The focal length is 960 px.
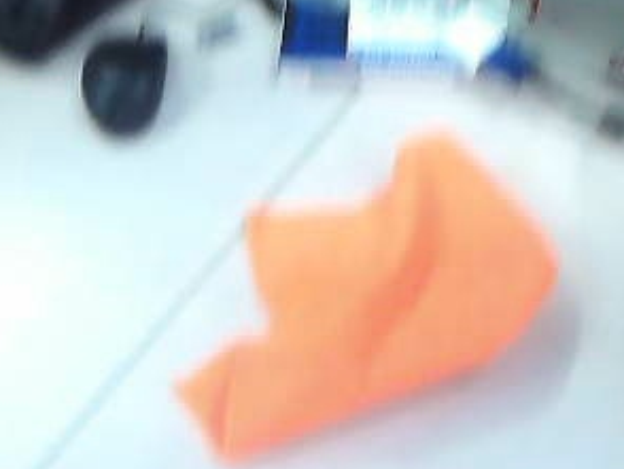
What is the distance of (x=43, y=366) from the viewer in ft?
2.068

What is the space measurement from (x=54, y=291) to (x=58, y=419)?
3.73 inches

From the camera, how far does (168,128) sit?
2.445ft

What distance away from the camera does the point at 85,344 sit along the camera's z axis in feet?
2.090

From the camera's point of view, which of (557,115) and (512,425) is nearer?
(512,425)

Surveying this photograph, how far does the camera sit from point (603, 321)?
0.626m

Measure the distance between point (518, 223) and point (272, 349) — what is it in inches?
7.22

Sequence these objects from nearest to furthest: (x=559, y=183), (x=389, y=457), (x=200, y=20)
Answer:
1. (x=389, y=457)
2. (x=559, y=183)
3. (x=200, y=20)

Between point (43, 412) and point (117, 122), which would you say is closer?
point (43, 412)

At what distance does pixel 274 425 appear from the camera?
0.562m

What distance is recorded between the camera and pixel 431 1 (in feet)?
2.572

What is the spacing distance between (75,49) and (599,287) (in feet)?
1.498

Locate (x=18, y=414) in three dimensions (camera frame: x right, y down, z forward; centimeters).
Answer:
(-17.9, 11.0, 61.1)

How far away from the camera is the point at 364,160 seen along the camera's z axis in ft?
2.354

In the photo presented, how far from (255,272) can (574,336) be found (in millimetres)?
217

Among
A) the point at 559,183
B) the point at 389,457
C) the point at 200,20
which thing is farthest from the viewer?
the point at 200,20

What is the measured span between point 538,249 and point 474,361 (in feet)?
0.310

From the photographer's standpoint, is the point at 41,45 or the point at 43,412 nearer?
the point at 43,412

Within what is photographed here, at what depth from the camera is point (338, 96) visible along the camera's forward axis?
0.757m

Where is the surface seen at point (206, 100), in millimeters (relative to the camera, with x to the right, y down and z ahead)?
(-82, -105, 760)

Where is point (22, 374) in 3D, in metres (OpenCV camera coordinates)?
(-0.182, 0.088, 0.627)

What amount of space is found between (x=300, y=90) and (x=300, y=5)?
0.253 ft

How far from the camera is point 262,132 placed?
0.738 m
